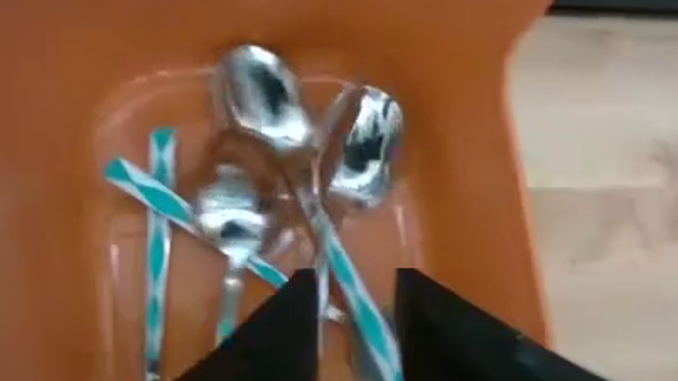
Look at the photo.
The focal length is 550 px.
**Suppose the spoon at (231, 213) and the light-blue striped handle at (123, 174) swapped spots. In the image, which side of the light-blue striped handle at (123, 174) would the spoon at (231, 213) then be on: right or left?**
Left.

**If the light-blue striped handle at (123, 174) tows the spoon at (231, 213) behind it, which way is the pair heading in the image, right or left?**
Left.

